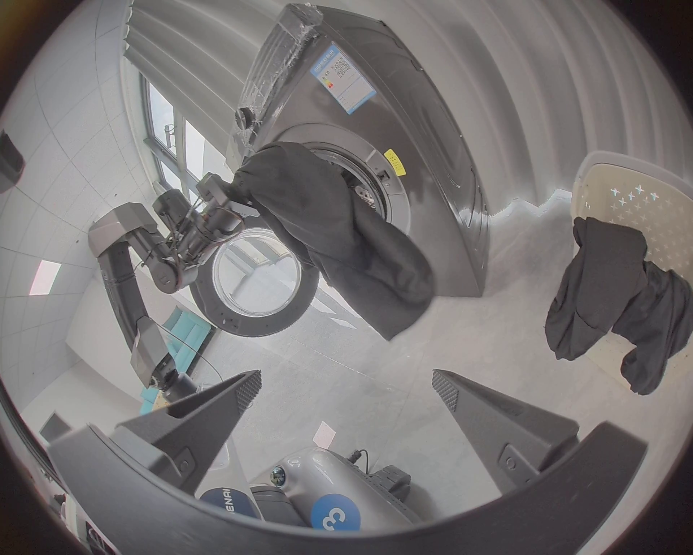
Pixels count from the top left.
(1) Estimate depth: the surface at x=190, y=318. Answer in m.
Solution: 2.881
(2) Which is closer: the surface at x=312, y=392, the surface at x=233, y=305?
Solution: surface at x=233, y=305
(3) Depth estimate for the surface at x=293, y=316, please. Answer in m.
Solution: 0.686
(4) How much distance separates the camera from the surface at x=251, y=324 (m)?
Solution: 0.589
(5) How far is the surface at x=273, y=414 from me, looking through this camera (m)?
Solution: 0.772
